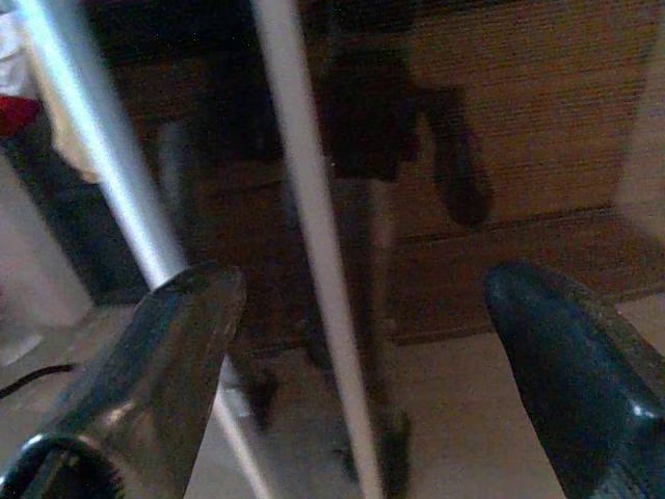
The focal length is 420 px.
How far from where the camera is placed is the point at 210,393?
78mm

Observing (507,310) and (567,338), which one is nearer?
(567,338)

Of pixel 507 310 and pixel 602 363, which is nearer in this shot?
pixel 602 363

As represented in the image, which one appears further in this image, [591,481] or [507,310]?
[507,310]

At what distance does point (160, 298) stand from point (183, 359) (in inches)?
0.52

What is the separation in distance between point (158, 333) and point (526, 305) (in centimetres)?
6.6

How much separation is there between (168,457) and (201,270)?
0.118 ft

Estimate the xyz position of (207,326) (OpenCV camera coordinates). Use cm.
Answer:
(-2.3, 1.6, 7.7)

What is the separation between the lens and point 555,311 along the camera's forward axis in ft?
0.23

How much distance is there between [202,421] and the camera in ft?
0.24

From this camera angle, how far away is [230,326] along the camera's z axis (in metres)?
0.09

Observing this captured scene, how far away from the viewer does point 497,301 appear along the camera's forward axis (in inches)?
3.74

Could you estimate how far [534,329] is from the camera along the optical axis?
7.7cm

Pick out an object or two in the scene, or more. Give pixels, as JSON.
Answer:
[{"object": "pale vertical handle strip", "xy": [306, 230]}]

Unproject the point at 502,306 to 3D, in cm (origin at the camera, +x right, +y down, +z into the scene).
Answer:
(3.6, 1.4, 9.2)

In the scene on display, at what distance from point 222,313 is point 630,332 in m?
0.07

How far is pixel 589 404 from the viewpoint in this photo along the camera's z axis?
6.5cm

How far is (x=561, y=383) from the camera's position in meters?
0.07
